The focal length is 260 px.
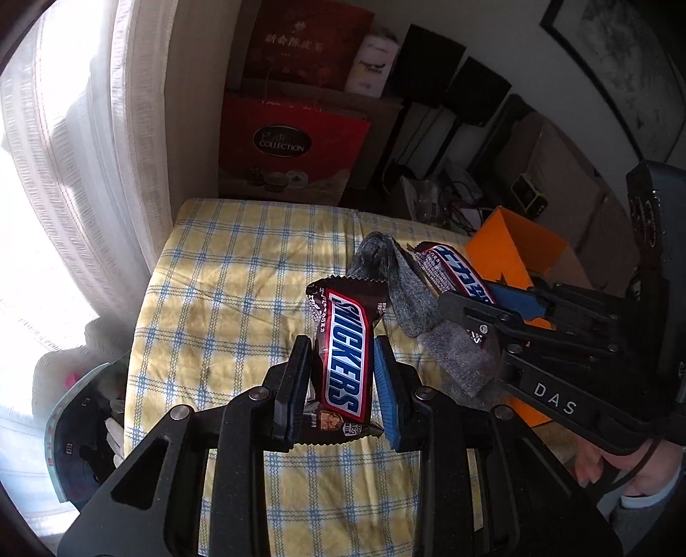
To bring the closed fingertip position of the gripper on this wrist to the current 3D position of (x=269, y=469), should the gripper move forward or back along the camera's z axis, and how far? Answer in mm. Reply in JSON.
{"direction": "forward", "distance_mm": 26}

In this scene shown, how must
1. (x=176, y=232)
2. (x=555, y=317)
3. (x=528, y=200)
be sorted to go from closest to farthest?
(x=555, y=317) < (x=176, y=232) < (x=528, y=200)

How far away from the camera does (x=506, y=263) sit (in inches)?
11.41

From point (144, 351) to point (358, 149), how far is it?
0.512 meters

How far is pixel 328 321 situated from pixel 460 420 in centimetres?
7.1

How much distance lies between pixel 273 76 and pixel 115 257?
446 mm

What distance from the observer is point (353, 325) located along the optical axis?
0.119 m

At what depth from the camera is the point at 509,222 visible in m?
0.342

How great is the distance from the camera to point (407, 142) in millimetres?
919

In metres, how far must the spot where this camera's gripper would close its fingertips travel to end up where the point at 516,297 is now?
0.116

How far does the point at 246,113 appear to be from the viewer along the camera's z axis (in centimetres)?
40.7

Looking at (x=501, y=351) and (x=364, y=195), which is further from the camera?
(x=364, y=195)

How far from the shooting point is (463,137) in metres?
0.911

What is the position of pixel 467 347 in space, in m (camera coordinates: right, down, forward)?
(0.128, 0.072, 0.239)

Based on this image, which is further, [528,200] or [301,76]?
[528,200]

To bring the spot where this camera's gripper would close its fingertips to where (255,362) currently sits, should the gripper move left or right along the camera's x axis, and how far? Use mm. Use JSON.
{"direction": "left", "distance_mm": 71}

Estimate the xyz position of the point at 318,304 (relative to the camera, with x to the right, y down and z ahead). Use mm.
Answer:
(-11, 13, 125)

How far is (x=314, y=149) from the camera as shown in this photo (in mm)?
496

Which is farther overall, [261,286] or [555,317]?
[261,286]

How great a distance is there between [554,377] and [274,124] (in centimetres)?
53.3

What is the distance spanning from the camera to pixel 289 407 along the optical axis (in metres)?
0.073

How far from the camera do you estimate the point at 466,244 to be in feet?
1.308

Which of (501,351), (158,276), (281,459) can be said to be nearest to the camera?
(501,351)

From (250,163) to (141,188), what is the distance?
0.343m

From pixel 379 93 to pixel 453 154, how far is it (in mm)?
602

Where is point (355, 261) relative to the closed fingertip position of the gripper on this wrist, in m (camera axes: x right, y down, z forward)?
(0.016, -0.051, 0.155)

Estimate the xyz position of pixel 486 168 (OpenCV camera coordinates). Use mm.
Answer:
(590, -433, 887)
